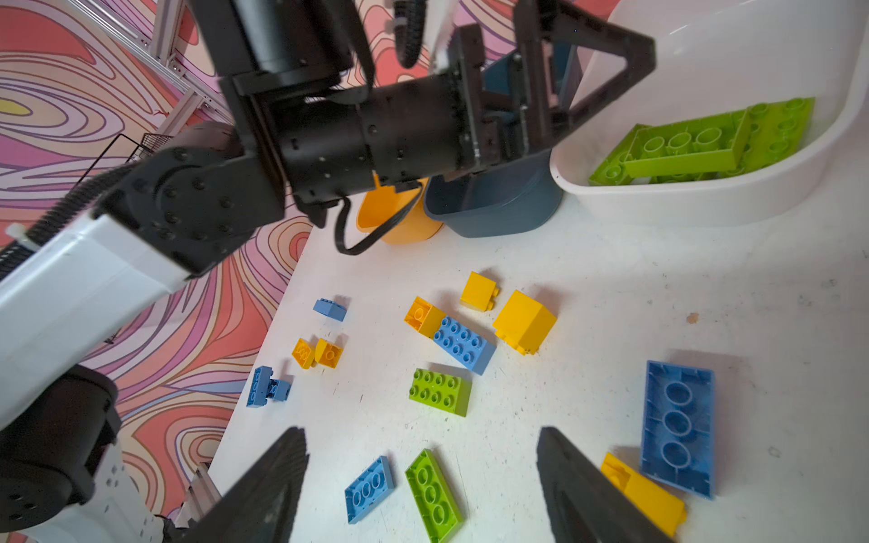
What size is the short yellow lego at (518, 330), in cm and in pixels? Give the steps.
True span ≈ 4.3 cm
Endpoints: (509, 346), (537, 302)
Apparent span = √((537 − 509)² + (346 − 302)²) = 52 px
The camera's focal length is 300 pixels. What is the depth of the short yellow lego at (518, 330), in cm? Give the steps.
Distance from the camera = focal length × true span / apparent span = 300 × 4.3 / 52 = 24.8 cm
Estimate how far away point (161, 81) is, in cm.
70.9
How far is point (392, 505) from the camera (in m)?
0.309
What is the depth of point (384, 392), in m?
0.386
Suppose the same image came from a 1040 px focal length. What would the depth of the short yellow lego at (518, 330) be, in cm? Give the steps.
Distance from the camera = focal length × true span / apparent span = 1040 × 4.3 / 52 = 86.0 cm
